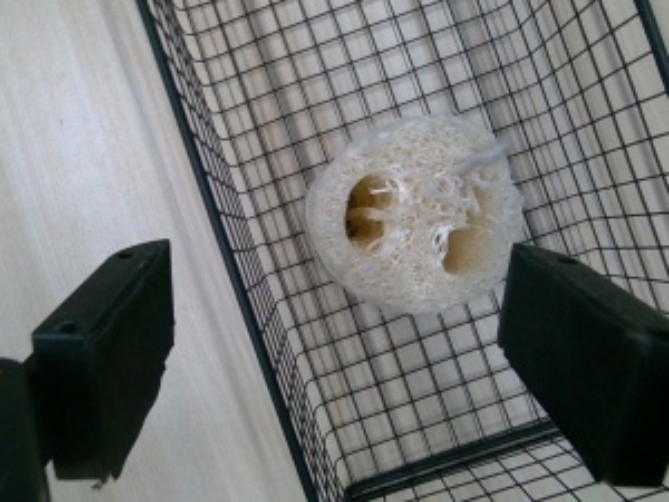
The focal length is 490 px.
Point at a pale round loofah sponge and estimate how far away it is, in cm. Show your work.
Pixel: (413, 199)
Opposite edges: (318, 252), (511, 183)
Apparent size = √((511 − 318)² + (252 − 183)²) = 205 px
Physical size ≈ 5.9 cm
Depth = focal length × physical size / apparent size = 490 × 5.9 / 205 = 14.1 cm
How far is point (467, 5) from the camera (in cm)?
22.4
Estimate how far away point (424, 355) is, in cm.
22.4
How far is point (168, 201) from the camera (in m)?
0.229
